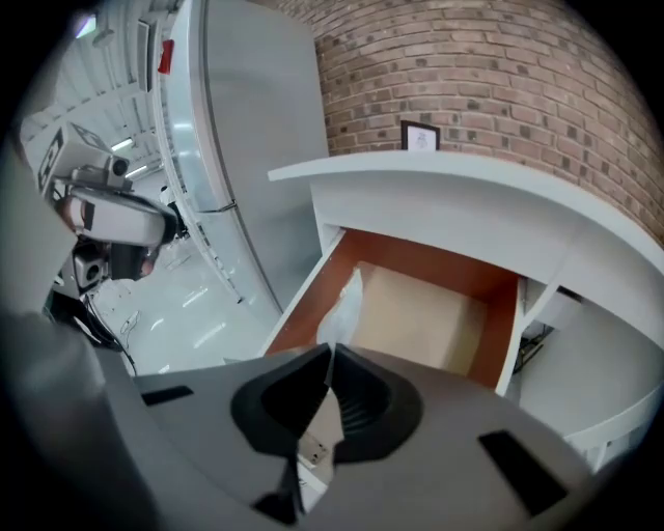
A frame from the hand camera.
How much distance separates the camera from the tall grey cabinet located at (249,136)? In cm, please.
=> 35.8
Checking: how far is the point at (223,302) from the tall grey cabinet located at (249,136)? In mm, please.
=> 1226
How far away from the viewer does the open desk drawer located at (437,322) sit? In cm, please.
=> 23.4
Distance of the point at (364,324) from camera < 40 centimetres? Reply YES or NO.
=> YES
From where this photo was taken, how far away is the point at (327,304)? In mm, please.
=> 305
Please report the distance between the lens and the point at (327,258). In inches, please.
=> 10.5
